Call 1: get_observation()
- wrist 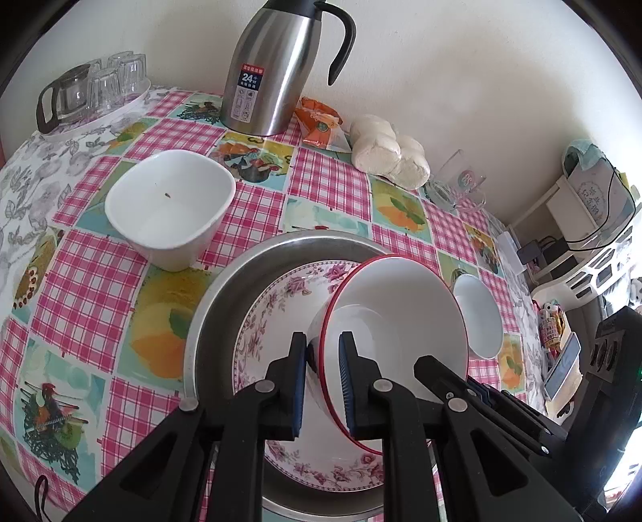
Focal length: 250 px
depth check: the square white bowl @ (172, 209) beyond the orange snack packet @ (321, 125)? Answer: no
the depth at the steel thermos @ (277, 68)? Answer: 24.6 cm
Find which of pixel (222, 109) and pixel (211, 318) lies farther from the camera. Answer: pixel (222, 109)
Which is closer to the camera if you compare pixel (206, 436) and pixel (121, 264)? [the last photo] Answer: pixel (206, 436)
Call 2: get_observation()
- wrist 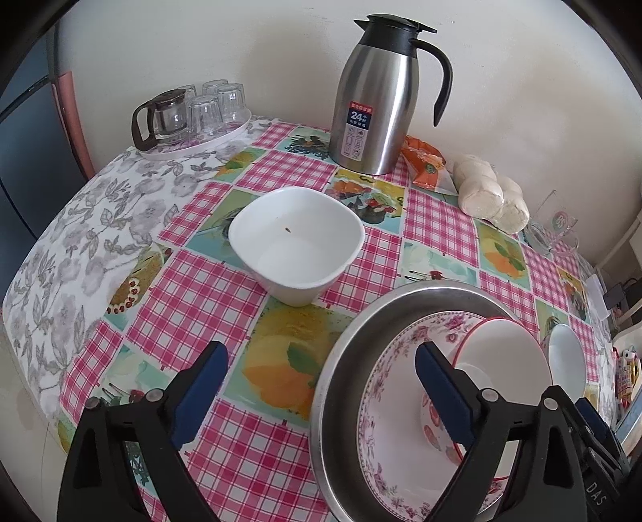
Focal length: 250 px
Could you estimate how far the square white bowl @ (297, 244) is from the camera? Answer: 27.2 cm
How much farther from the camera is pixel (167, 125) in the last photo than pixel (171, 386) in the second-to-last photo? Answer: 20.8 cm
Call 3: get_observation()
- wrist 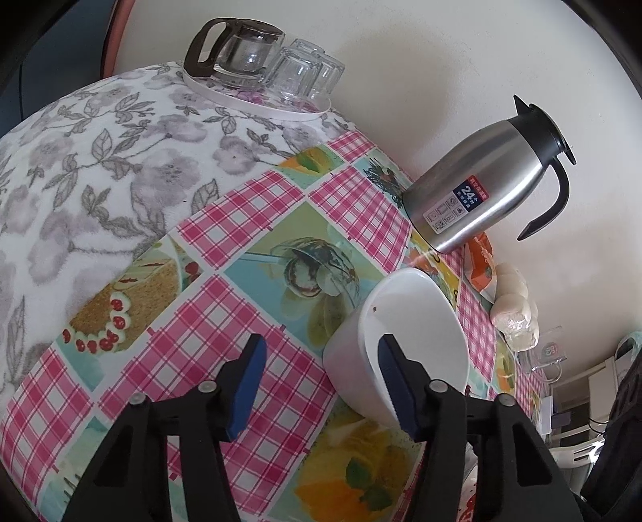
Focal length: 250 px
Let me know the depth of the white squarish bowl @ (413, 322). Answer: 19.7 cm
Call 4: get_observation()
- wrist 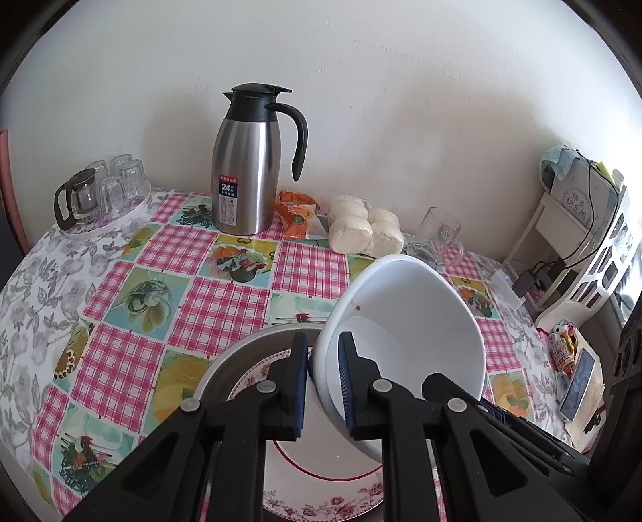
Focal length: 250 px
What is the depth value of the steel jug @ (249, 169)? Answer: 36.3 cm
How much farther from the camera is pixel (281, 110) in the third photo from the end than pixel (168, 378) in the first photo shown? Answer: 31.3 cm
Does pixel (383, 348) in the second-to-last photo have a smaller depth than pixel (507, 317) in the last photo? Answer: yes
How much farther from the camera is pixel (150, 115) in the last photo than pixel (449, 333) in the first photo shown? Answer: 24.3 cm
